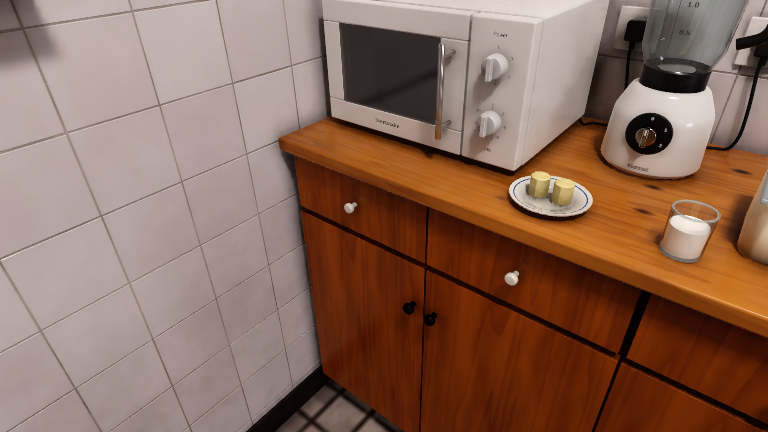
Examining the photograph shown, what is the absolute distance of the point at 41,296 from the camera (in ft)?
2.482

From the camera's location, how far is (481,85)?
804mm

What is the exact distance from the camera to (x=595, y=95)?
106.3 centimetres

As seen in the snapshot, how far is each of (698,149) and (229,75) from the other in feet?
2.793

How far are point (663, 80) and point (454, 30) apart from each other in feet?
1.165

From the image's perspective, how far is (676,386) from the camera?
69.7 cm

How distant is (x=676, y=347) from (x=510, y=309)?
258mm

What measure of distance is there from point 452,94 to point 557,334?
18.05 inches

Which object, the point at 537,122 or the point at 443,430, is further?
the point at 443,430

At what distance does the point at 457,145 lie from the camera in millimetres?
891

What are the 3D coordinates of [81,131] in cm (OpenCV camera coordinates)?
(-46.8, -13.1, 72.2)

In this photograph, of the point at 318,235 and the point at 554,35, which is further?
the point at 318,235

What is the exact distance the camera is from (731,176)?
2.749 feet

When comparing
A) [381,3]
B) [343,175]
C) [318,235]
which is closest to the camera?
[381,3]

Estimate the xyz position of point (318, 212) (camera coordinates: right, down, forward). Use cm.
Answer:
(-15.3, -0.8, 108.8)

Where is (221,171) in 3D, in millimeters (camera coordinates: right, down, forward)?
(-330, -90, 947)

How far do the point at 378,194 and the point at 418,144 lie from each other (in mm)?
147

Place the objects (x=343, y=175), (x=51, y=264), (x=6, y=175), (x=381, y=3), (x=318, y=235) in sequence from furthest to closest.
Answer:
(x=318, y=235) → (x=343, y=175) → (x=381, y=3) → (x=51, y=264) → (x=6, y=175)

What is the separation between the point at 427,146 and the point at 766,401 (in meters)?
0.670

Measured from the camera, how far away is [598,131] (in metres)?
1.018

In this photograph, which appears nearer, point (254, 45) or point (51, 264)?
point (51, 264)

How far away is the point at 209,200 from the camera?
0.947 metres

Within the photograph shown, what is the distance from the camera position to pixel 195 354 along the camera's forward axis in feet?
3.462
